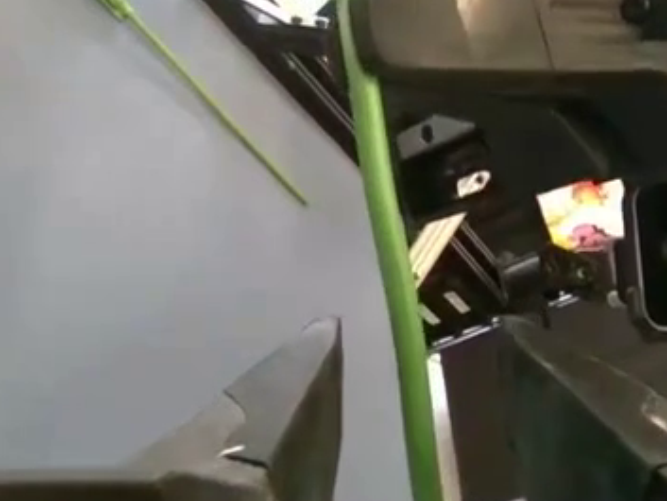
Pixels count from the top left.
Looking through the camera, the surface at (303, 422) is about 71 millimetres away.
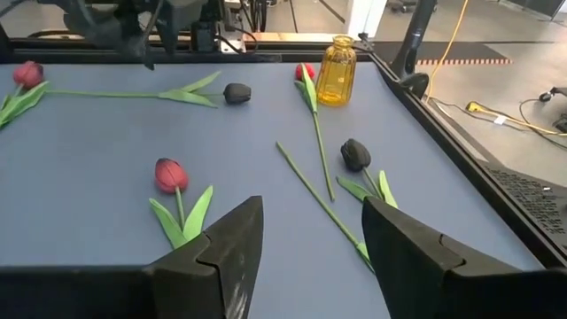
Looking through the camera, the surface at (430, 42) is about 3346 millimetres away.
